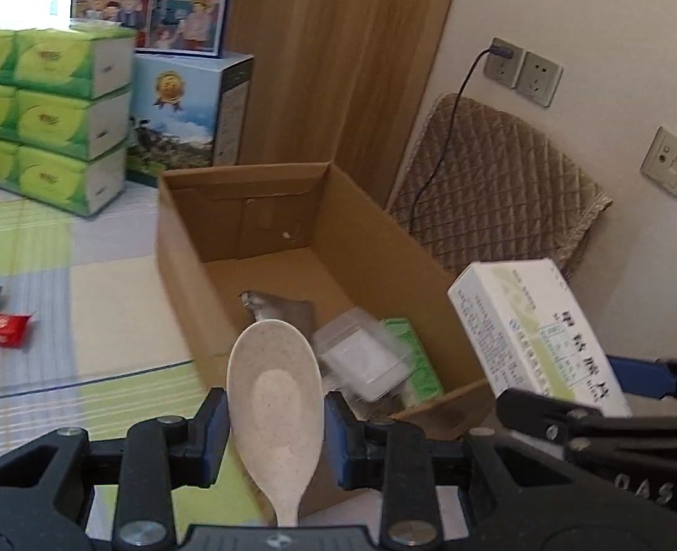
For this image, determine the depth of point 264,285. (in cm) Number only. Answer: 53.9
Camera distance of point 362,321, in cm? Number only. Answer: 42.8
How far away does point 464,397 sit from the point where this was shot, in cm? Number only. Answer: 31.7
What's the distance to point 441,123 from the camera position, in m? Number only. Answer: 0.882
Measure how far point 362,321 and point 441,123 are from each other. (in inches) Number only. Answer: 23.7
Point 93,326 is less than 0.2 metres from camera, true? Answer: No.
